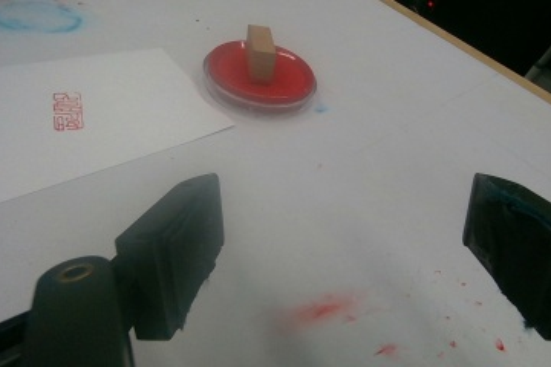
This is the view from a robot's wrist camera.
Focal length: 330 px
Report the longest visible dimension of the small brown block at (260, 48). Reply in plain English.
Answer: 0.04 metres end to end.
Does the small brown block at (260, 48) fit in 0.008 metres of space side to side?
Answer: No.
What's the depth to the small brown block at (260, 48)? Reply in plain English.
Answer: The depth is 0.21 metres.
